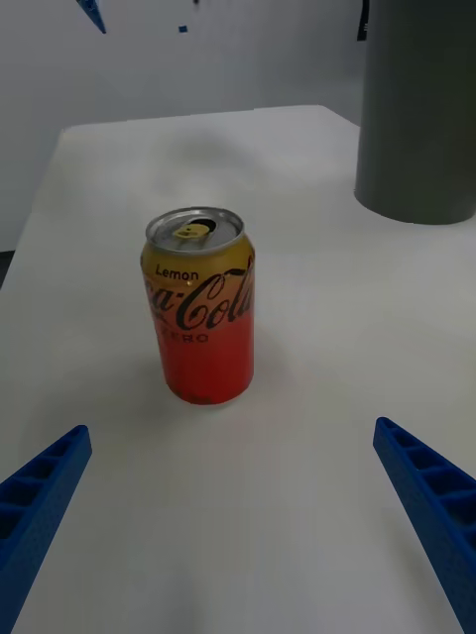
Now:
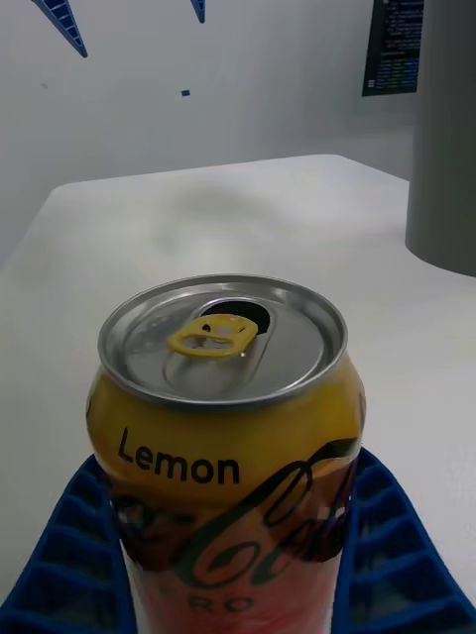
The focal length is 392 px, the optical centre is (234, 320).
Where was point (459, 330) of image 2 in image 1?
[370, 254]
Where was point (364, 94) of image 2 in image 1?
[358, 38]
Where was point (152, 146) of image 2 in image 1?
[148, 84]
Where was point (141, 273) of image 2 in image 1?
[145, 207]
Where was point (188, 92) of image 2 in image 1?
[186, 28]
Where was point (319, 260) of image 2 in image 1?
[284, 202]
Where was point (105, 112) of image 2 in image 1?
[102, 46]
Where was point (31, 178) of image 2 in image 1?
[29, 113]
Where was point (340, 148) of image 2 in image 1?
[333, 95]
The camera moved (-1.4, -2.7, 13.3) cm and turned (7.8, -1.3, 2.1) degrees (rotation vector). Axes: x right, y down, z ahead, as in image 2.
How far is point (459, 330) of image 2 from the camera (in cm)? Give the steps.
In image 1: (370, 254)
Lens distortion: small
Without the rotation = (370, 254) rotated by (-7.8, 1.3, -2.1) degrees = (376, 303)
Parallax in x = 376 − 459 = -83 px
Pixels from centre = 376 − 234 = 142 px
Depth = (focal length × move right − pixels from centre × move ahead) / parallax = (392 × (-1.4) − 142 × 13.3) / (-83) = (-548.8 − 1888.6) / (-83) = -2437.4 / (-83) = 29.4 cm
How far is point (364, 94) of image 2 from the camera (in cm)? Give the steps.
In image 1: (358, 38)
Lens distortion: too large to triangulate
Depth by eye ≈ 134.8 cm
